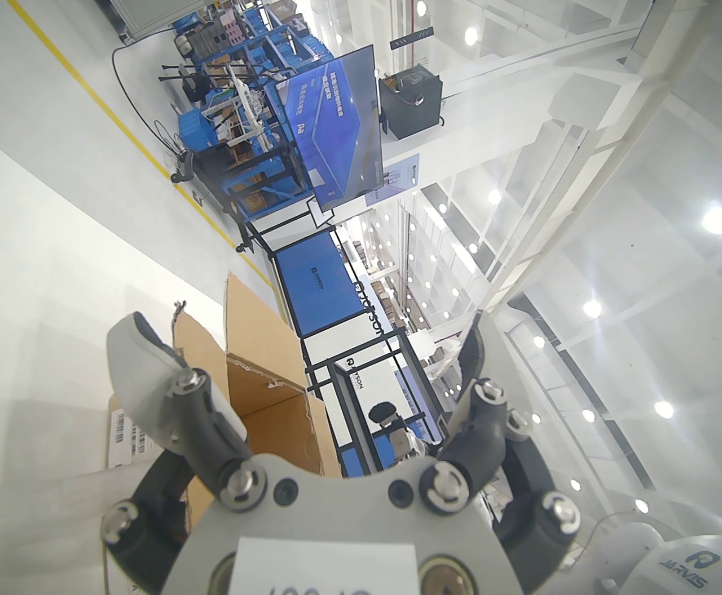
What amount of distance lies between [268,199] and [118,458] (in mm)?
3575

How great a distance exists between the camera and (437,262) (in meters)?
7.874

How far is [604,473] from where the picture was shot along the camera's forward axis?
7351 millimetres

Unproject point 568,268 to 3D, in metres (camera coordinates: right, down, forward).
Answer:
(6.164, -0.940, 7.207)

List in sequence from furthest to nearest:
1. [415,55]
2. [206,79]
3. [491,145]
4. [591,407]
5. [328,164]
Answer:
[591,407], [415,55], [491,145], [206,79], [328,164]

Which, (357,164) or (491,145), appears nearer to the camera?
(357,164)

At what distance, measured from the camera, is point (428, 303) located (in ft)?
25.991

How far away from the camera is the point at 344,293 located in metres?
3.770

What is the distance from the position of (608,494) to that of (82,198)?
41.347ft

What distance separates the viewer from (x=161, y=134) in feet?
7.472

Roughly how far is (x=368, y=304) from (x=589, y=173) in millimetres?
5394

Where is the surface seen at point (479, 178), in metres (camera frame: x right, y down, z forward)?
(3.468, -3.200, 6.855)

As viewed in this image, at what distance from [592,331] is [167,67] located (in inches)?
419.78

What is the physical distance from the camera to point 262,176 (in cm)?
306.0

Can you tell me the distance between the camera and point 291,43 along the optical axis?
423.5cm

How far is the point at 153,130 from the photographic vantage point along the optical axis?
84.98 inches

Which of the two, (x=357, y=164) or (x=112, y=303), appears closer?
(x=112, y=303)
